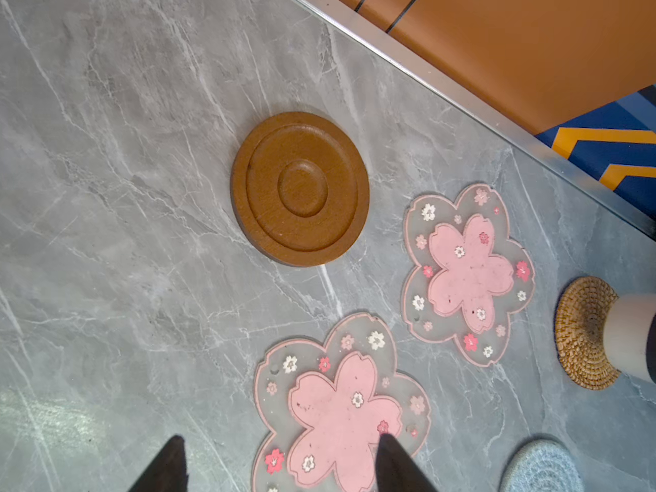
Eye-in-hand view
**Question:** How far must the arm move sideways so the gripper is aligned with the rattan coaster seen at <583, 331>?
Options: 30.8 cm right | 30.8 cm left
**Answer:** 30.8 cm right

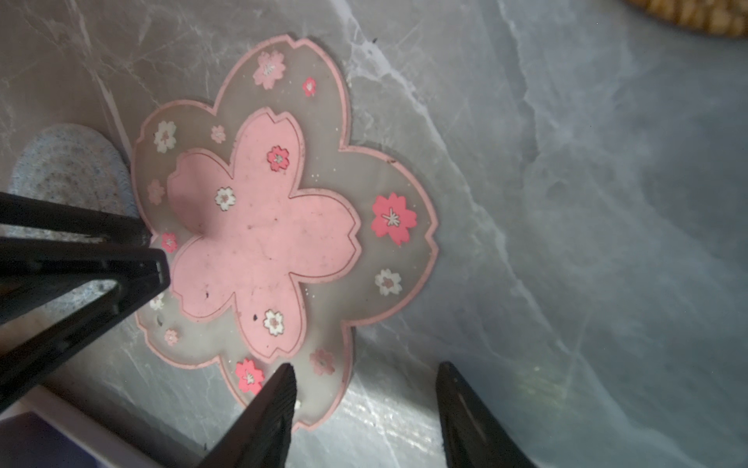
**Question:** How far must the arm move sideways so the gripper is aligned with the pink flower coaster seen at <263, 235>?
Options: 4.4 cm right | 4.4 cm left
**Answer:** 4.4 cm left

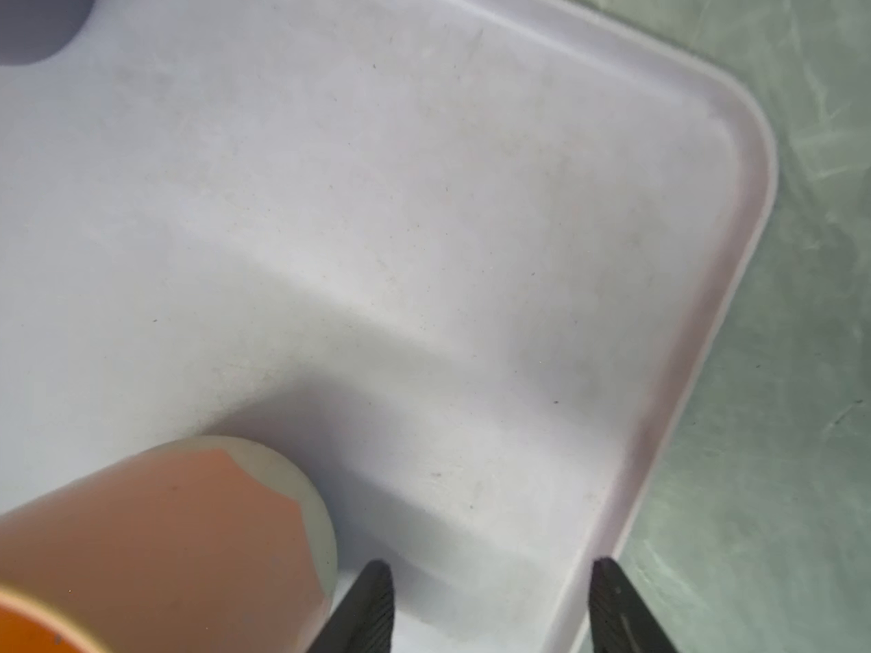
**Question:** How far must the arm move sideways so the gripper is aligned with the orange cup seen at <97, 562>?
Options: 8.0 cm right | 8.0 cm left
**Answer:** 8.0 cm left

